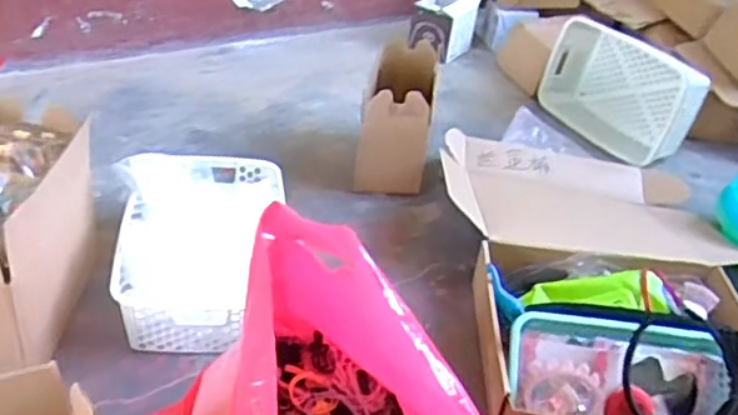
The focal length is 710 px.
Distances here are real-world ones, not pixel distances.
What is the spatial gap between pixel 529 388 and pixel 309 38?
3.698ft

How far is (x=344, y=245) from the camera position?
55.5cm

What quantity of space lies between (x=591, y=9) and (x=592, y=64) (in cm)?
27.9

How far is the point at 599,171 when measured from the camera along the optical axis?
1305 mm

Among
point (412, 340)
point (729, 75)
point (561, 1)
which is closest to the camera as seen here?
point (412, 340)

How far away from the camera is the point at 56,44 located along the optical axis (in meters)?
1.369

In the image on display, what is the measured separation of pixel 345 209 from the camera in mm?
1161

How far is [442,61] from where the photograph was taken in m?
1.596

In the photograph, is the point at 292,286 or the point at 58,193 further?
the point at 58,193

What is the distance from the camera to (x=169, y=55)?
1496 mm

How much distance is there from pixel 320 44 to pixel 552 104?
544mm

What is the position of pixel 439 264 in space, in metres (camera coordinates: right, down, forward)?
(0.106, 0.085, 1.066)

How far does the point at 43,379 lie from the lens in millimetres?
537

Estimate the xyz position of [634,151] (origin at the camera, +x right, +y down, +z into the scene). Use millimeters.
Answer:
(547, -114, 1466)

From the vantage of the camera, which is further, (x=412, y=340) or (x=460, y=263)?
(x=460, y=263)

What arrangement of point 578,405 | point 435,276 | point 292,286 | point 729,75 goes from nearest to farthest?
point 292,286 → point 578,405 → point 435,276 → point 729,75

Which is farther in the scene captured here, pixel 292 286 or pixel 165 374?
pixel 165 374

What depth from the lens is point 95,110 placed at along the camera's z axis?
128.9cm

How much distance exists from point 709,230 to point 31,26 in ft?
4.141

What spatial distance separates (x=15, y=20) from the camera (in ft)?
4.300

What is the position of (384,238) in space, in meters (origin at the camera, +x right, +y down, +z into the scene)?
(0.025, 0.049, 1.139)

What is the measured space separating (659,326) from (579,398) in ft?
0.442

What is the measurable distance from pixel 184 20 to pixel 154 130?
1.163 feet
